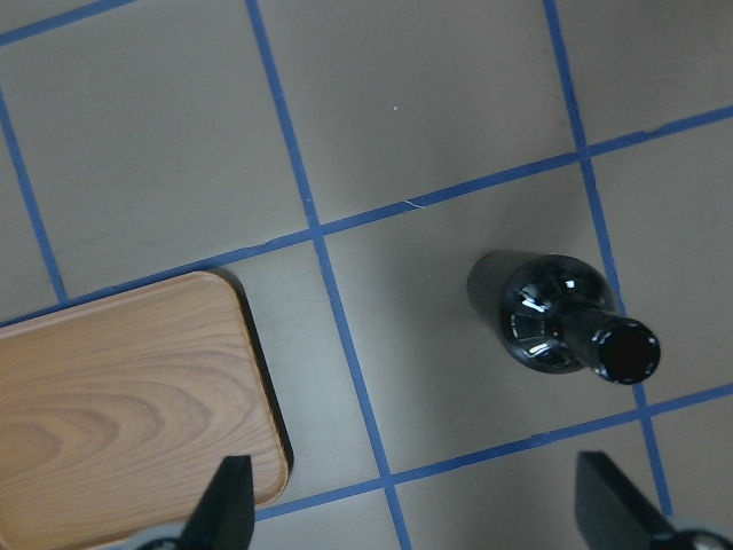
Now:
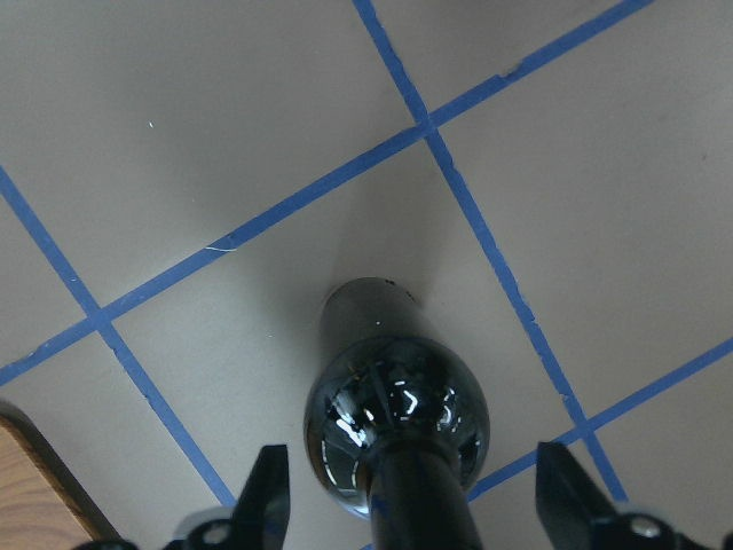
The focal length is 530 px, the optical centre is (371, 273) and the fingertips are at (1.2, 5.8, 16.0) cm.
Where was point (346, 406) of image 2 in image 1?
[531, 291]
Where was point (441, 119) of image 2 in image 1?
[595, 152]
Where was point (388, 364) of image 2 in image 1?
[560, 270]
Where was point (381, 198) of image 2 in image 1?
[537, 197]
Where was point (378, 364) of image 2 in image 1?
[552, 270]
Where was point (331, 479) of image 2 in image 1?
[515, 335]
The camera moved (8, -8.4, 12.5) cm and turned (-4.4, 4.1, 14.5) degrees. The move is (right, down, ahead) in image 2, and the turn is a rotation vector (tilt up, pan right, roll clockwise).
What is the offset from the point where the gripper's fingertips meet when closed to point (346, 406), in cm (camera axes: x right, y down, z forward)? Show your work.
In image 1: (531, 291)
Lens distortion: small
Corrected for the turn = (531, 291) rotated by (4.4, -4.1, -14.5) degrees = (486, 215)
Parallax in y = 215 − 406 = -191 px
Pixels from centre = 215 − 273 = -58 px
Depth = (focal length × move down − pixels from centre × move ahead) ÷ parallax = (530 × (-8.4) − (-58) × 12.5) ÷ (-191) = (-4452 − (-725)) ÷ (-191) = -3727 ÷ (-191) = 19.5 cm
Right of the camera = (x − centre x) × depth ÷ focal length = (346 − 371) × 19.5 ÷ 530 = -0.9 cm
Down from the camera = (y − centre y) × depth ÷ focal length = (406 − 273) × 19.5 ÷ 530 = 4.9 cm
From the fingertips = (right, down, depth) − fingertips = (-0.9, 4.9, 19.5) − (1.2, 5.8, 16.0) = (-2.1, -0.9, 3.5) cm
Between the fingers? no
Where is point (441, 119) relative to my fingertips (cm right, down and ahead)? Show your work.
In image 1: (595, 152)
Lens distortion: small
Corrected for the turn = (595, 152) rotated by (4.4, -4.1, -14.5) degrees = (515, 64)
Parallax in x = 515 − 441 = 74 px
Pixels from centre = 515 − 371 = 144 px
Depth = (focal length × move right − pixels from centre × move ahead) ÷ parallax = (530 × 8 − 144 × 12.5) ÷ 74 = (4240 − 1800) ÷ 74 = 2440 ÷ 74 = 33.0 cm
Right of the camera = (x − centre x) × depth ÷ focal length = (441 − 371) × 33.0 ÷ 530 = 4.4 cm
Down from the camera = (y − centre y) × depth ÷ focal length = (119 − 273) × 33.0 ÷ 530 = -9.6 cm
From the fingertips = (right, down, depth) − fingertips = (4.4, -9.6, 33.0) − (1.2, 5.8, 16.0) = (3.2, -15.4, 17.0) cm
Between the fingers? no
